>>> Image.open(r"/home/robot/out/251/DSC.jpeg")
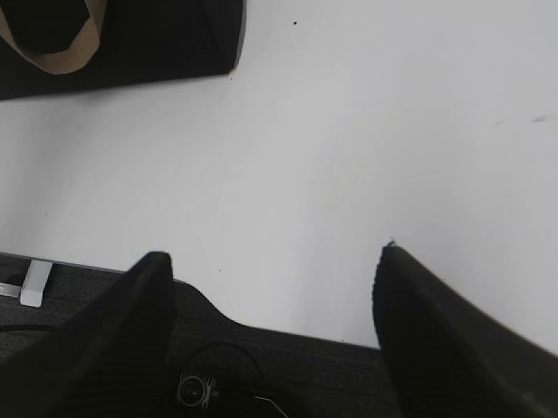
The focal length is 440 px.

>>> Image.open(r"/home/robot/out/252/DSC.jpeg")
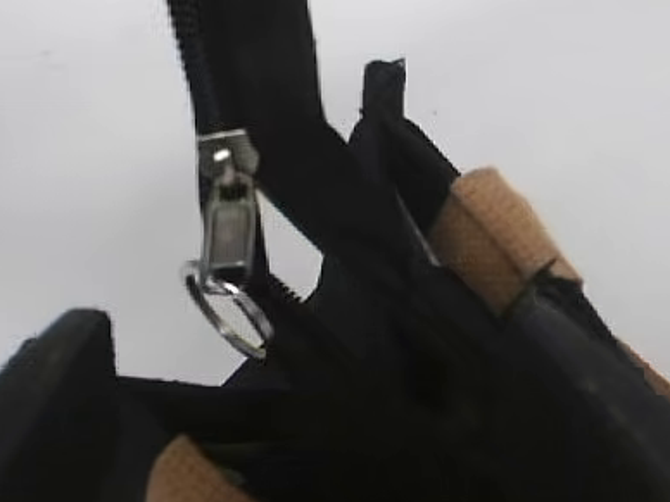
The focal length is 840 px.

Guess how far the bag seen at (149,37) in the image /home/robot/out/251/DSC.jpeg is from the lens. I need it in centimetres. 35.0 cm, roughly.
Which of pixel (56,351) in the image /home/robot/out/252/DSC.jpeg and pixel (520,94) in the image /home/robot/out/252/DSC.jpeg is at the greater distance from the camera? The farther one is pixel (520,94) in the image /home/robot/out/252/DSC.jpeg.
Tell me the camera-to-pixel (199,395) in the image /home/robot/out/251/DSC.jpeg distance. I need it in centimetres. 87.4 cm or so.
